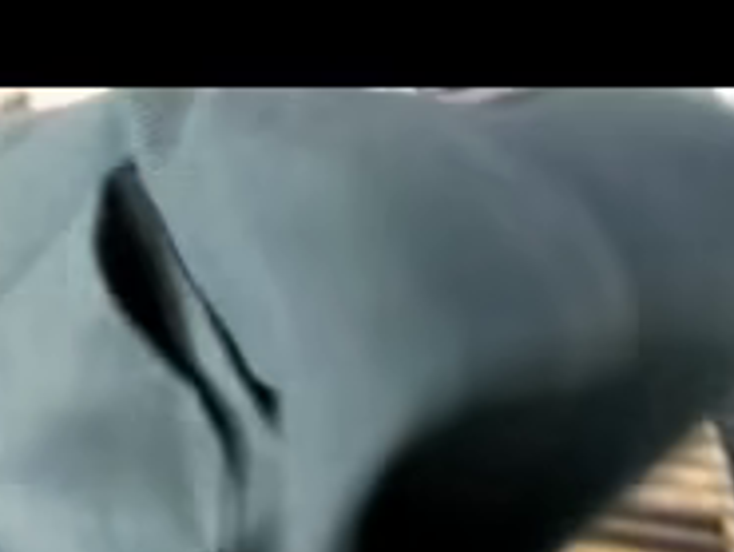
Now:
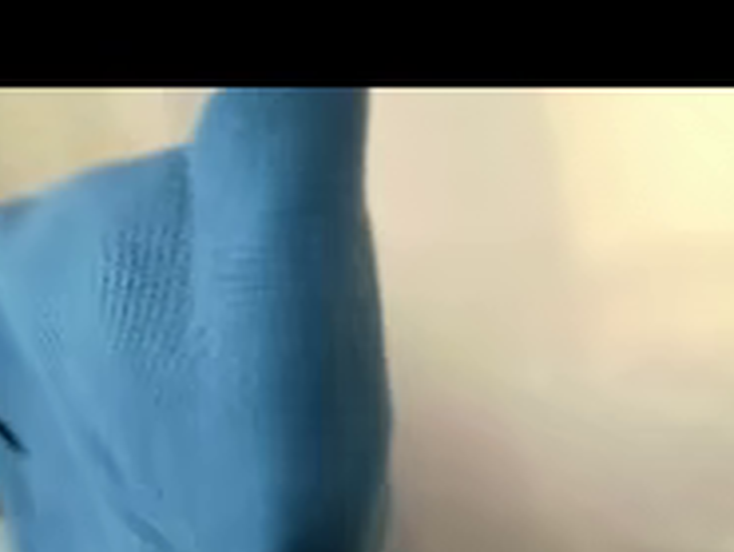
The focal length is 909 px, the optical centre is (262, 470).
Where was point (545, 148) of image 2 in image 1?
out of view
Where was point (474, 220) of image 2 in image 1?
out of view
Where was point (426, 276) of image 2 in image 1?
out of view
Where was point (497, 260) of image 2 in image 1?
out of view
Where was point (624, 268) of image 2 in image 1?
out of view
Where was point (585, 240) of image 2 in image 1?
out of view
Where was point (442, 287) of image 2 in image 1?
out of view
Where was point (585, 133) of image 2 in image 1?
out of view
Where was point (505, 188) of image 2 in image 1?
out of view
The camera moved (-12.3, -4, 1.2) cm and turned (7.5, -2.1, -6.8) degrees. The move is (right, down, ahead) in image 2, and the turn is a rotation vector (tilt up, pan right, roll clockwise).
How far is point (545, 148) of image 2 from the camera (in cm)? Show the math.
Same point in image 1: out of view, so can't triangulate
Depth by eye ≈ 19.3 cm
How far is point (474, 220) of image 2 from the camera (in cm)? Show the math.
Same point in image 1: out of view, so can't triangulate
Depth by eye ≈ 21.3 cm
